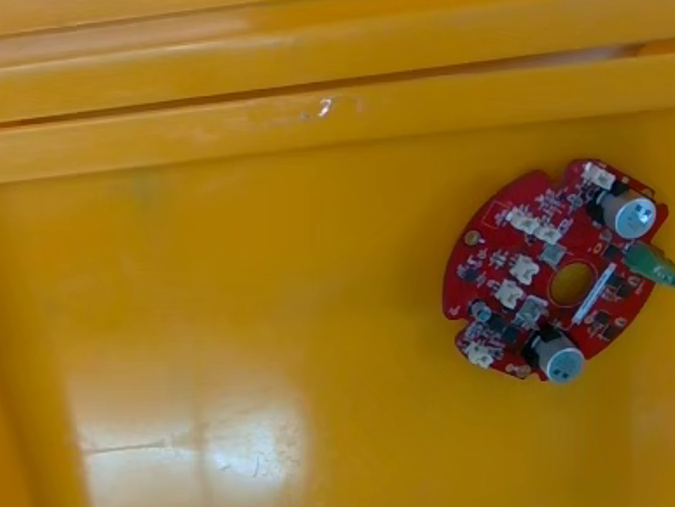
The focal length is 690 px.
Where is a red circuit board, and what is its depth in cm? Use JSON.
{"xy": [504, 271], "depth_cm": 25.9}
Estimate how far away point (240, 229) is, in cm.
26.2
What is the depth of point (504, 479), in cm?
30.9
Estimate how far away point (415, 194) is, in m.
0.260
